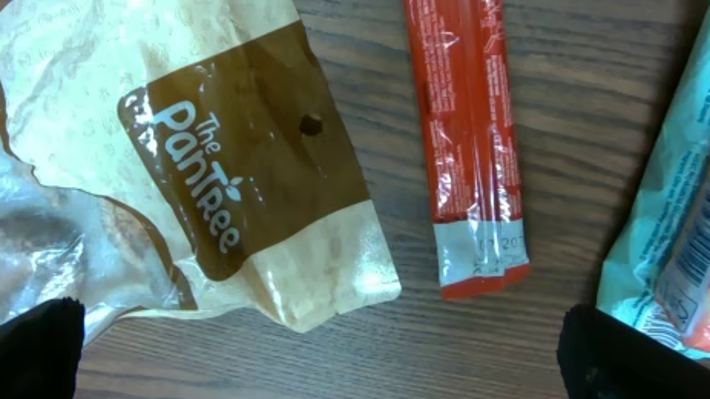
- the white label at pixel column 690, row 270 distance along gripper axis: 4.0 cm
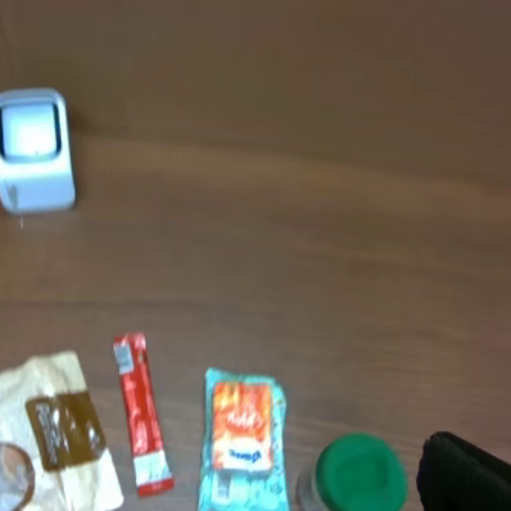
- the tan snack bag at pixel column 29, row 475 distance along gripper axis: 24.1 cm
